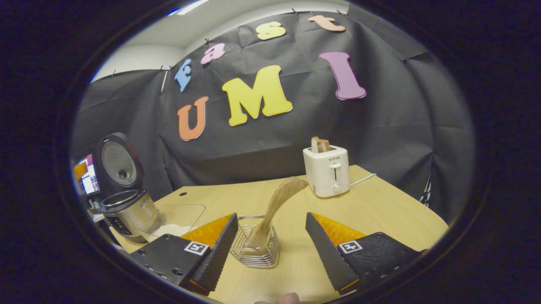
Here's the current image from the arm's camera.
[INFO] the spot at pixel (255, 65) camera distance: 573mm
[INFO] distance camera to the spot at pixel (161, 134): 910mm
[INFO] the spot at pixel (360, 178) depth: 485mm
[INFO] camera-to-spot at pixel (192, 93) distance: 772mm
